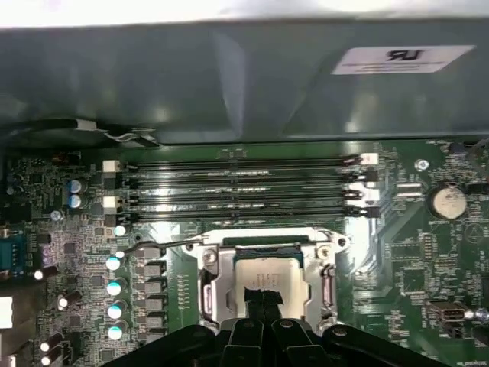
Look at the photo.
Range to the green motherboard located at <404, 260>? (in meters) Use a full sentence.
The camera sees the green motherboard located at <404, 260> at a depth of 0.19 meters.
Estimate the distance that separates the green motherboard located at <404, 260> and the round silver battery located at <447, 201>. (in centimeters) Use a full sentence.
The vector from the green motherboard located at <404, 260> to the round silver battery located at <447, 201> has a length of 4 centimeters.
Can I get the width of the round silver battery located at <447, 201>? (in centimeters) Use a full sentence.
Measured across, the round silver battery located at <447, 201> comes to 2 centimeters.
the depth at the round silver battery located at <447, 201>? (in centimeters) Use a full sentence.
The z-distance from the camera to the round silver battery located at <447, 201> is 18 centimeters.
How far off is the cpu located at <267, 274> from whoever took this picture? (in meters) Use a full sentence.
The range from the camera to the cpu located at <267, 274> is 0.18 meters.
